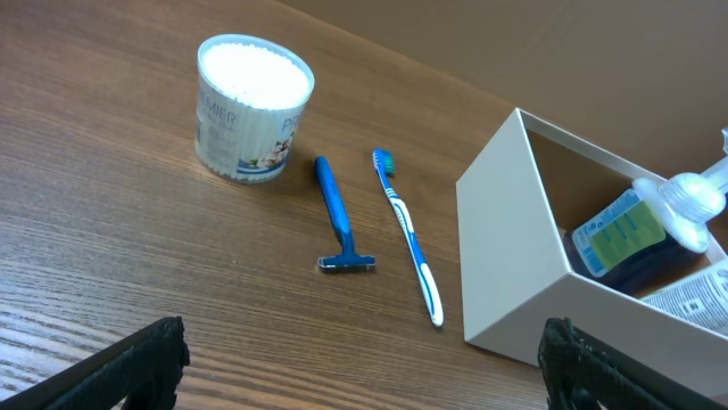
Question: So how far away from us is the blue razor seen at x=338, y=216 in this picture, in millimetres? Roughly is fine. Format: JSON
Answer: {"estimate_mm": 288}

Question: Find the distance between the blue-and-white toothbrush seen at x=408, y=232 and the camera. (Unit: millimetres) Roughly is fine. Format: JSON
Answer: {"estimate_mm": 313}

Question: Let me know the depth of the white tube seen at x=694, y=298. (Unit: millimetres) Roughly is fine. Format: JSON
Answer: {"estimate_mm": 268}

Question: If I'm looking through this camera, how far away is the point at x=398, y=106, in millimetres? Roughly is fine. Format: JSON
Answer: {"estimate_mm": 464}

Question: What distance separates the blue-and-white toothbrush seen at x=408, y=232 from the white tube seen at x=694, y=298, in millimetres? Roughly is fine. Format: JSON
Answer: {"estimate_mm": 214}

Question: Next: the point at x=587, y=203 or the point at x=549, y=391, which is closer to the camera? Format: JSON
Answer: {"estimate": "point at x=549, y=391"}

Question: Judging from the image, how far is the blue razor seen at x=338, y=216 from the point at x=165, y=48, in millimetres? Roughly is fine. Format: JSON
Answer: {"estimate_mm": 254}

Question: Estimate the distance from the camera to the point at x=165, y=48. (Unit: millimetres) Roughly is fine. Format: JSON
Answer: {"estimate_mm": 364}

